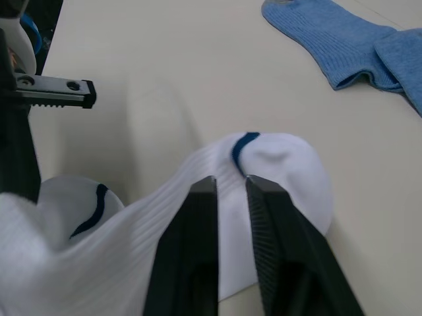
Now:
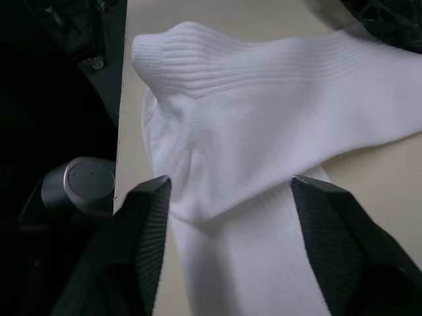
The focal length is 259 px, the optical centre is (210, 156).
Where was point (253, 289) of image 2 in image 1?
out of view
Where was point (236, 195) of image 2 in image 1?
out of view
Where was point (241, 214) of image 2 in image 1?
out of view
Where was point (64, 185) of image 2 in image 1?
out of view
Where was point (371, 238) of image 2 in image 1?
on the gripper
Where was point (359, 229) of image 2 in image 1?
on the gripper
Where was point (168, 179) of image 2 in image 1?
on the gripper
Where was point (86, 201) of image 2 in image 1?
out of view
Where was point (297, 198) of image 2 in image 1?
on the gripper
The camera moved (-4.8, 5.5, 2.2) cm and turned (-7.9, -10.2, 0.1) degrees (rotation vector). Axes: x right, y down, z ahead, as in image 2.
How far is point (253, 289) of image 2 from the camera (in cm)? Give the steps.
Match in image 1: out of view, so can't triangulate
Estimated depth ≈ 10.5 cm
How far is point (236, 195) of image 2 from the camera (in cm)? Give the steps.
Match in image 1: out of view, so can't triangulate
Estimated depth ≈ 12.2 cm
